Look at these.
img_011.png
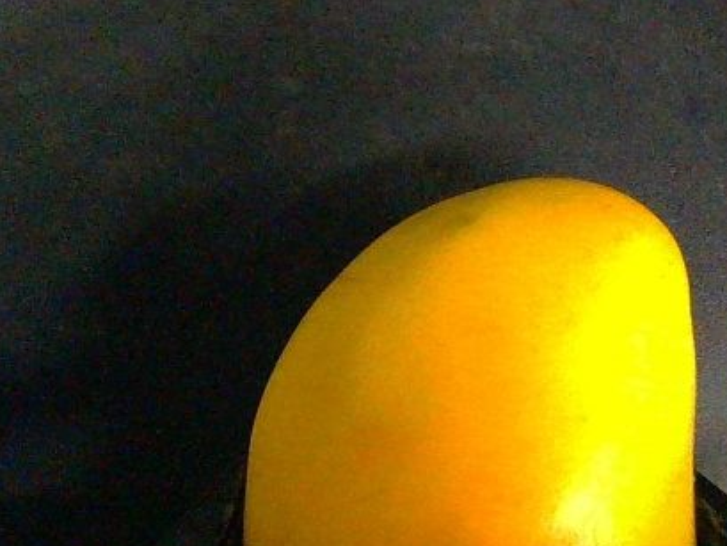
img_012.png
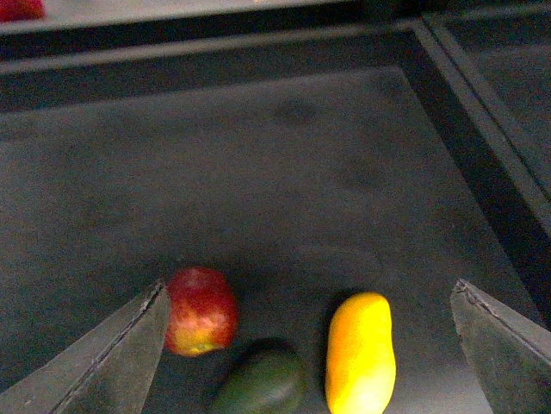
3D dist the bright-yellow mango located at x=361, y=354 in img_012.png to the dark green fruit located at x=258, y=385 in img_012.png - 9.5cm
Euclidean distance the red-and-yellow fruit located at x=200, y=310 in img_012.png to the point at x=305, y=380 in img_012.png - 11.7cm
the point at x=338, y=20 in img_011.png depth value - 14.8cm
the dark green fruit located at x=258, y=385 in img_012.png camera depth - 29.7cm
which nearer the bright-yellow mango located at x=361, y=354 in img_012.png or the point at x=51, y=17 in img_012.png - the bright-yellow mango located at x=361, y=354 in img_012.png
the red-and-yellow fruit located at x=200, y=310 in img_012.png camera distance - 30.9cm
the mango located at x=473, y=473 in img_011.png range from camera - 6.5cm
